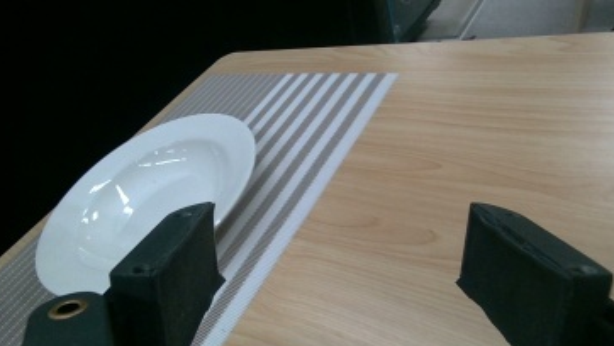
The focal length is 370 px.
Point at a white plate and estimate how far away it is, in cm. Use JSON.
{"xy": [182, 165], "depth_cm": 37.3}
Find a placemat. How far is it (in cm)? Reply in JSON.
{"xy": [306, 112], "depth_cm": 38.7}
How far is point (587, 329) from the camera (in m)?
0.064
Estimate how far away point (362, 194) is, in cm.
28.4
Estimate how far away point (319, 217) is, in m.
0.282
